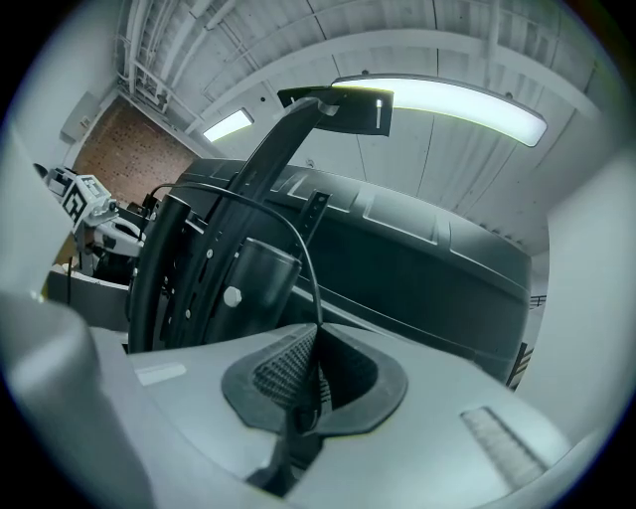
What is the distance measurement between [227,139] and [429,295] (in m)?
3.31

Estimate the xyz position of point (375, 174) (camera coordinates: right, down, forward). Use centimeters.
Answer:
(68.2, -97.2, 170.0)

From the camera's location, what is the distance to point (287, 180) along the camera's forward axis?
319mm

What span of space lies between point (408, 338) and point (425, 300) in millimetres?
82

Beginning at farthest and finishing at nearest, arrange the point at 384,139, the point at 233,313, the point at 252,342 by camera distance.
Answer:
1. the point at 384,139
2. the point at 233,313
3. the point at 252,342

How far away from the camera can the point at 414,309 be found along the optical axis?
179 millimetres

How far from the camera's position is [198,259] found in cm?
17.3

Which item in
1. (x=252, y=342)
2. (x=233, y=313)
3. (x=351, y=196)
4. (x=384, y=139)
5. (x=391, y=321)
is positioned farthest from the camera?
(x=384, y=139)

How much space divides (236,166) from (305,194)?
28.8 centimetres

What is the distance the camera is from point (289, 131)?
0.612ft

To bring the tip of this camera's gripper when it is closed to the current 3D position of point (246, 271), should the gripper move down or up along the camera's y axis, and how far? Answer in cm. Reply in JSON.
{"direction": "up", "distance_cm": 3.8}

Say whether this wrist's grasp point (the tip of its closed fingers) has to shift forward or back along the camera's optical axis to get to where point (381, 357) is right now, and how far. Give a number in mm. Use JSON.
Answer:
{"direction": "back", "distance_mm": 46}

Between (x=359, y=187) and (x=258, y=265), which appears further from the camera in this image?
(x=359, y=187)

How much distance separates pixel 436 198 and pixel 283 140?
2057 millimetres

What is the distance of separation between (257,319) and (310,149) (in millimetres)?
2149

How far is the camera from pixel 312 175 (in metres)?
0.32

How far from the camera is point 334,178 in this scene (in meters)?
0.31

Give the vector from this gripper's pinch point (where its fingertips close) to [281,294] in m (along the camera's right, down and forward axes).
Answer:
(-0.023, -0.020, 0.002)

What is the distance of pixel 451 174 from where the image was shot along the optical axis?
3.676 ft

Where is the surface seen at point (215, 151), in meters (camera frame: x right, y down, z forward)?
(-2.308, -2.182, 2.492)

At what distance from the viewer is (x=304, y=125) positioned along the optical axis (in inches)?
7.30

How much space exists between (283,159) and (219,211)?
0.365ft

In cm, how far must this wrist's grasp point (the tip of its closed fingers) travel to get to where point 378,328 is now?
7.4

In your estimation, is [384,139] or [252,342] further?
[384,139]

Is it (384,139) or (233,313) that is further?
(384,139)

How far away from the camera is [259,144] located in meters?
0.19

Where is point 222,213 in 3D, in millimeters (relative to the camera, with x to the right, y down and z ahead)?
(-133, -51, 176)
